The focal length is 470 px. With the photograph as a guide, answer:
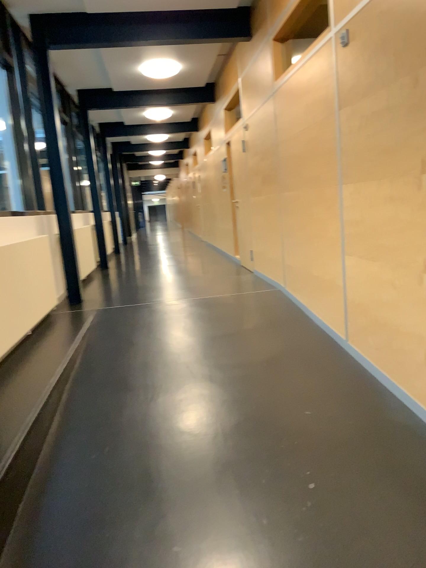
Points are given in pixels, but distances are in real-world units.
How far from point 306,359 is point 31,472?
6.57 ft

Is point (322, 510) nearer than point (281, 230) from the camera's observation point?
Yes

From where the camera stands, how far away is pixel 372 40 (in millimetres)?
2654

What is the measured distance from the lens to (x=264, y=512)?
1.96m

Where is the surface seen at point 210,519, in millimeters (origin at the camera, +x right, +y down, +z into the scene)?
(-5, 998, 1947)

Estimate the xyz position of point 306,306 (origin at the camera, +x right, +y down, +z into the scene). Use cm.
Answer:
(85, 26, 427)

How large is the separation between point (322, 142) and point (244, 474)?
8.11ft

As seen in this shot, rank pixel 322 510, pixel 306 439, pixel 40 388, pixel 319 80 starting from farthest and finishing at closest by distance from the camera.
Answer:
pixel 319 80 > pixel 40 388 > pixel 306 439 > pixel 322 510

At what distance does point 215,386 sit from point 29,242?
1979mm

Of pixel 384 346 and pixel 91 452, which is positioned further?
pixel 384 346

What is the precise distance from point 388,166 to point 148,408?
2.00 metres

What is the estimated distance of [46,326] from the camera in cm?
427

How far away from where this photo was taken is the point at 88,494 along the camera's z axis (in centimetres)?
214

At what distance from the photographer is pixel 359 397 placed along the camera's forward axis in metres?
2.84

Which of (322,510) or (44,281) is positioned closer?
(322,510)

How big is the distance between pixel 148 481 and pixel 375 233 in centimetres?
189

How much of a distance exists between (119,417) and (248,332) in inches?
63.0

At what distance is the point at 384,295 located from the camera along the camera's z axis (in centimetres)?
284

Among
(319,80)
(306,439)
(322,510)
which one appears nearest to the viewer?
(322,510)

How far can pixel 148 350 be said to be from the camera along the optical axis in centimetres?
382

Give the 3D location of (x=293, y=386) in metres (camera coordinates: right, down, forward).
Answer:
(0.52, 0.70, 3.05)

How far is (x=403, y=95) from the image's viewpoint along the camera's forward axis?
2.43 metres

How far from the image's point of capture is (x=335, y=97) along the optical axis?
307cm
